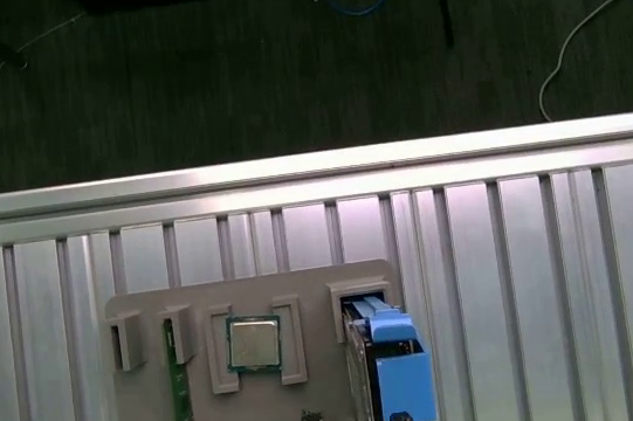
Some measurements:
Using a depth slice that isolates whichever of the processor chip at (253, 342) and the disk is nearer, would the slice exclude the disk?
no
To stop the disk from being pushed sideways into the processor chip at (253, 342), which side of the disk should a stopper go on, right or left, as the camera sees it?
left
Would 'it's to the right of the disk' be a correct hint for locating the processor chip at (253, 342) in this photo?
no
